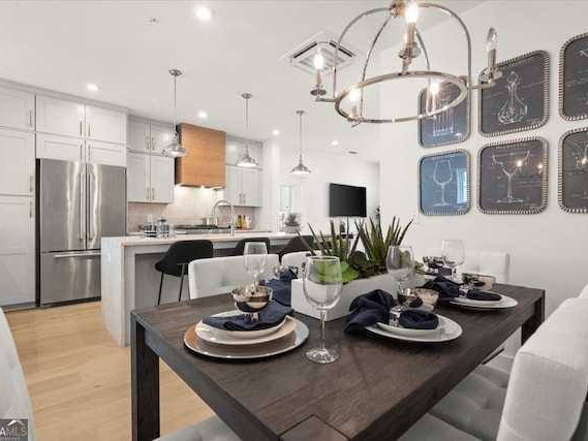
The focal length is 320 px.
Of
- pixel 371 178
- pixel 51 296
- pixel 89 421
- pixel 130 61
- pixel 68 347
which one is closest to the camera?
pixel 89 421

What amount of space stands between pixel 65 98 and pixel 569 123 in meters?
4.94

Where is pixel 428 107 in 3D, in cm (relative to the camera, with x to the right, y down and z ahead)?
(72, -61, 173)

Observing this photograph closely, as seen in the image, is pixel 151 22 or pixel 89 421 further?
pixel 151 22

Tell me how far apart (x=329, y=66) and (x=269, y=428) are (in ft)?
10.5

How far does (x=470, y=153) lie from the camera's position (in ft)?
7.75

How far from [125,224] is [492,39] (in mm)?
4334

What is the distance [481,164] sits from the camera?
2300 mm

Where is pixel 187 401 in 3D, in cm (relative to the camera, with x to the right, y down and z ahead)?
(-62, 105, 185)

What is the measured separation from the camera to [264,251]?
130 centimetres

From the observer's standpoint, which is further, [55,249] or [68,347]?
[55,249]

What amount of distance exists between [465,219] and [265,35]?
7.24 ft

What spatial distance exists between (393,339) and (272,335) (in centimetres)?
32

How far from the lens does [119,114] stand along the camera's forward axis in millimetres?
4319

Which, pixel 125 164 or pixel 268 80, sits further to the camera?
pixel 125 164

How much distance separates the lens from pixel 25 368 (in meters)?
2.20

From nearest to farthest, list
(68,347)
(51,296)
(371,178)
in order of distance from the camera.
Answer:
(68,347) → (51,296) → (371,178)

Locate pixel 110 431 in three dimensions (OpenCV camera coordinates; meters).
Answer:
(-0.91, 1.04, 1.58)

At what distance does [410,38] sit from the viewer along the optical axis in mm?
1061

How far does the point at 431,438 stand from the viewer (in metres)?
0.83

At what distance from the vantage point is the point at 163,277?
308 centimetres

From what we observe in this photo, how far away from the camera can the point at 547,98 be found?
6.55 feet

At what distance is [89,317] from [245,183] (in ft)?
11.3
